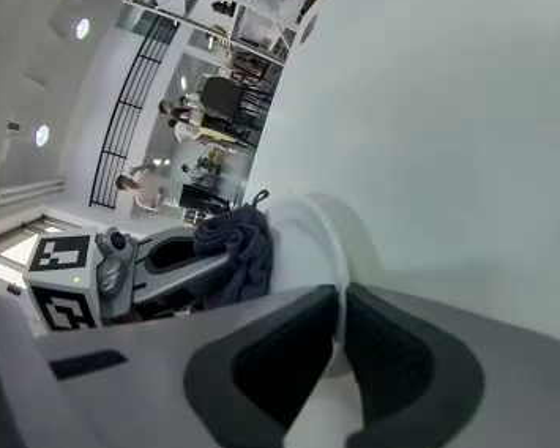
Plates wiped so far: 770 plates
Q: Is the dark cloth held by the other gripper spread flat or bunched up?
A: Bunched up.
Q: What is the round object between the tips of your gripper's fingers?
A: It is a white plate or shallow dish, gripped by its rim.
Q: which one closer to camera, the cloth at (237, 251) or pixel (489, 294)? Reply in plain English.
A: Of the cloth at (237, 251) and pixel (489, 294), the shallower in depth is pixel (489, 294).
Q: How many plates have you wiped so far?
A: 770 plates
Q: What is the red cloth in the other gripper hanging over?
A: The cloth in the other gripper isn't red; it is a dark navy blue-grey.
